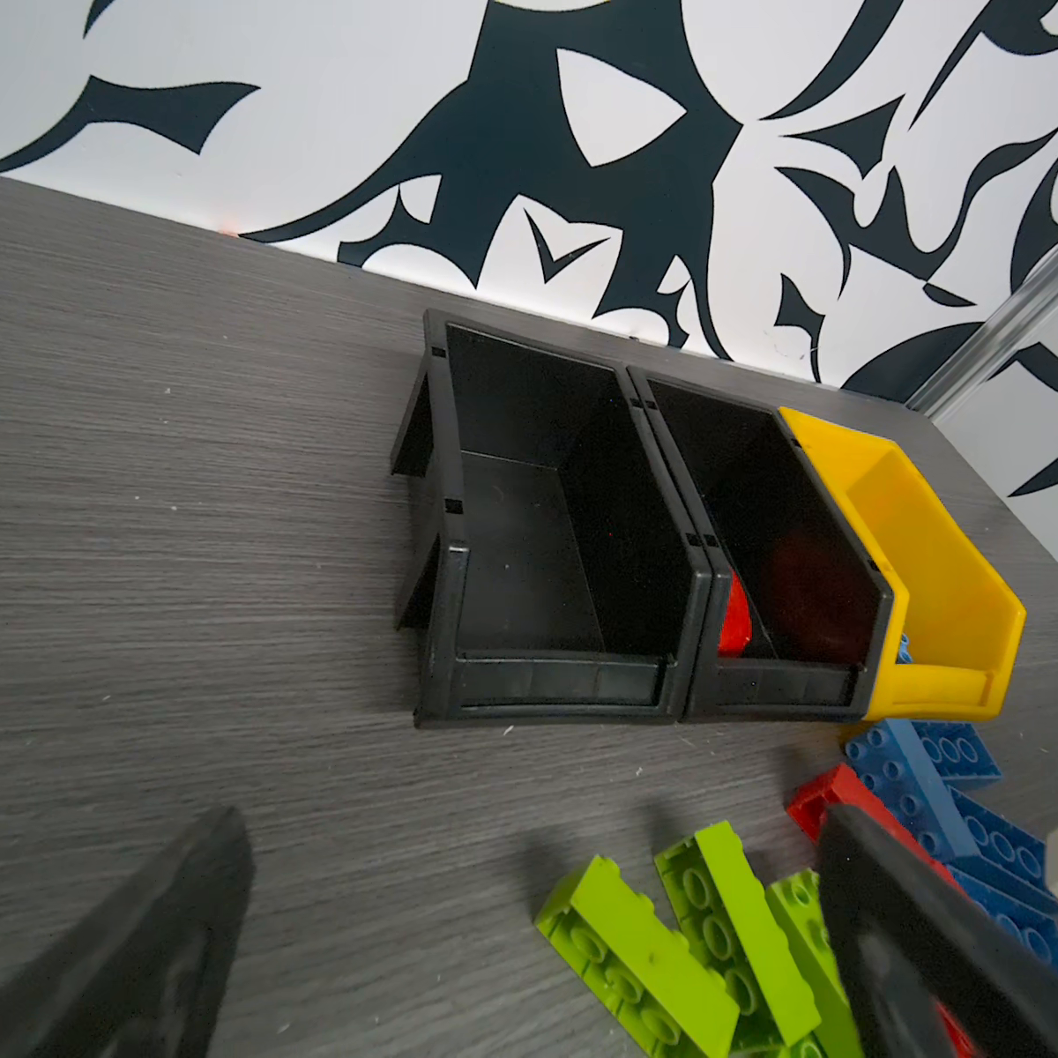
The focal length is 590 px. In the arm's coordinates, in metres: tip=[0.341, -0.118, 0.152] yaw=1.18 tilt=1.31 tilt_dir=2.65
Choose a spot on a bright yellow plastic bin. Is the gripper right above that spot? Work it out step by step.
Bright yellow plastic bin: at (960, 614)
Going straight down, the gripper lands at: (344, 1020)
Offset right in the image ≈ 0.339 m
Offset up in the image ≈ 0.198 m
Image right, in the arm's axes = (cos(yaw), sin(yaw)) = (cos(1.18), sin(1.18)) = (0.381, 0.925)
Image up, in the arm's axes = (-sin(yaw), cos(yaw)) = (-0.925, 0.381)
Move = offset right × image right + offset up × image up = 0.339 × (0.381, 0.925) + 0.198 × (-0.925, 0.381) = (-0.054, 0.389) m
New position = tip + move = (0.341, -0.118) + (-0.054, 0.389) = (0.287, 0.271) m
Distance to move = √((-0.054)² + 0.389²) = 0.393 m
Lined up (within 0.02 m)? 0.393 ≥ 0.02, so no
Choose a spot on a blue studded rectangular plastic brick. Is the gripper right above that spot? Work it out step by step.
Blue studded rectangular plastic brick: at (955, 751)
Going straight down, the gripper lands at: (344, 1020)
Offset right in the image ≈ 0.314 m
Offset up in the image ≈ 0.123 m
Image right, in the arm's axes = (cos(yaw), sin(yaw)) = (cos(1.18), sin(1.18)) = (0.381, 0.925)
Image up, in the arm's axes = (-sin(yaw), cos(yaw)) = (-0.925, 0.381)
Move = offset right × image right + offset up × image up = 0.314 × (0.381, 0.925) + 0.123 × (-0.925, 0.381) = (0.006, 0.337) m
New position = tip + move = (0.341, -0.118) + (0.006, 0.337) = (0.347, 0.219) m
Distance to move = √(0.006² + 0.337²) = 0.337 m
Lined up (within 0.02 m)? 0.337 ≥ 0.02, so no
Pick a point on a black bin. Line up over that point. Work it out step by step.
Black bin: at (555, 592)
Going straight down, the gripper lands at: (344, 1020)
Offset right in the image ≈ 0.076 m
Offset up in the image ≈ 0.175 m
Image right, in the arm's axes = (cos(yaw), sin(yaw)) = (cos(1.18), sin(1.18)) = (0.381, 0.925)
Image up, in the arm's axes = (-sin(yaw), cos(yaw)) = (-0.925, 0.381)
Move = offset right × image right + offset up × image up = 0.076 × (0.381, 0.925) + 0.175 × (-0.925, 0.381) = (-0.133, 0.137) m
New position = tip + move = (0.341, -0.118) + (-0.133, 0.137) = (0.208, 0.019) m
Distance to move = √((-0.133)² + 0.137²) = 0.191 m
Lined up already (within 0.02 m)? 0.191 ≥ 0.02, so no
